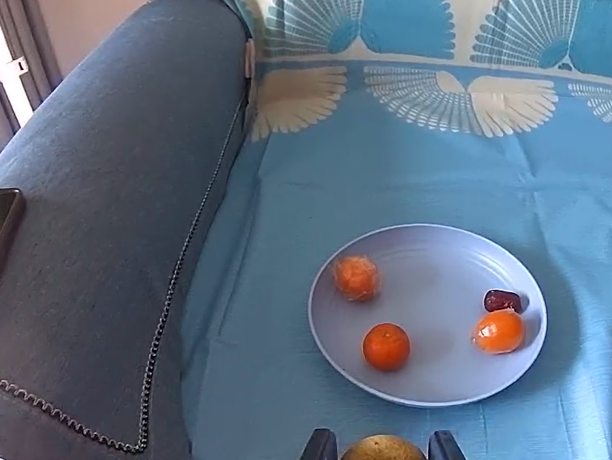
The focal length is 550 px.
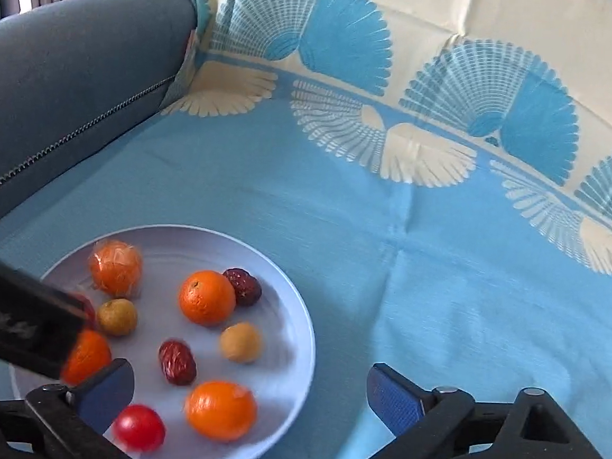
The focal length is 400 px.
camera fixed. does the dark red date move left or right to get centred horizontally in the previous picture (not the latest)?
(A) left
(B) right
A
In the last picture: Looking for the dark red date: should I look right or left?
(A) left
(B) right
A
